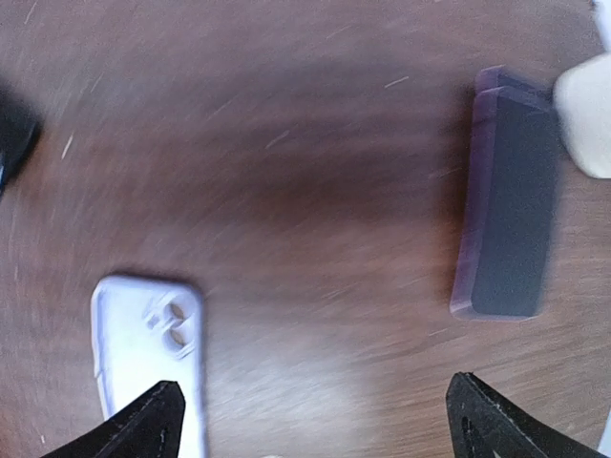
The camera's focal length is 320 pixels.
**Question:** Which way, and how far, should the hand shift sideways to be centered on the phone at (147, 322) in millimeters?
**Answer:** left by 109 mm

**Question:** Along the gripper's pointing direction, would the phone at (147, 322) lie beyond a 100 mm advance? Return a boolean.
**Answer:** false

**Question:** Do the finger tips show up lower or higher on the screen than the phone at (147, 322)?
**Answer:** lower

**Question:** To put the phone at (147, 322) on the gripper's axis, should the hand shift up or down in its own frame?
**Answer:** down

